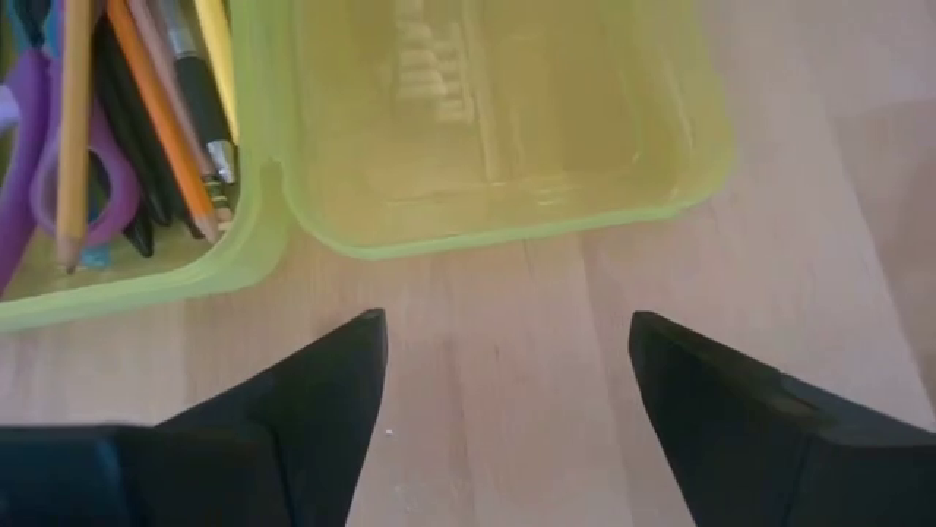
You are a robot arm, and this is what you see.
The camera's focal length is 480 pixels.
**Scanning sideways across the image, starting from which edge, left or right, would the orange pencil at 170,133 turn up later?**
right

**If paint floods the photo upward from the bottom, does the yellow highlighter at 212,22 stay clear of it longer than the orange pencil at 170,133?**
yes

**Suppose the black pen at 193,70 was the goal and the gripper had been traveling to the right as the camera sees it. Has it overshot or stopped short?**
overshot

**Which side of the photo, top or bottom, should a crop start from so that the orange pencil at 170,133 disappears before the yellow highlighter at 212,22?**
bottom

